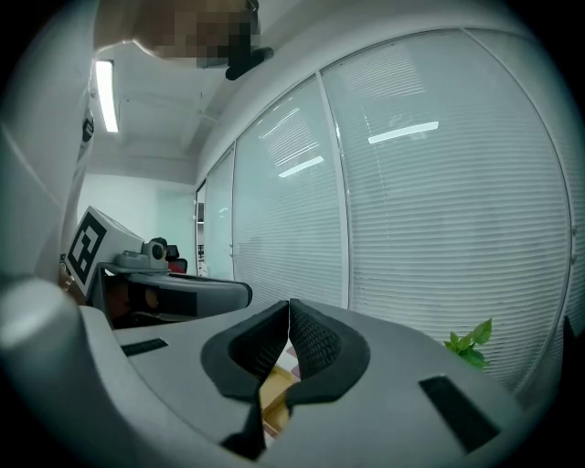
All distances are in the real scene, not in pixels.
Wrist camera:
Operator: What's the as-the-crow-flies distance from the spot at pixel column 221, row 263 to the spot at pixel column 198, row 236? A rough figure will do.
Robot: The distance is about 1.7 meters.
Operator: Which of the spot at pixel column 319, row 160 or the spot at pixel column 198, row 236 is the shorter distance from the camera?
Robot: The spot at pixel column 319, row 160 is the nearer one.
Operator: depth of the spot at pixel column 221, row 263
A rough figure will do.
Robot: It's 1.5 meters away.
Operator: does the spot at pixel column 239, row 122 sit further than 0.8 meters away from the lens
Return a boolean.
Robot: True
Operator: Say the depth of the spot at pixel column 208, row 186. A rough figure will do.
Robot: The camera is 2.0 meters from the spot at pixel column 208, row 186.
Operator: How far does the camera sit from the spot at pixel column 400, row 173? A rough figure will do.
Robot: Somewhere near 0.4 meters.
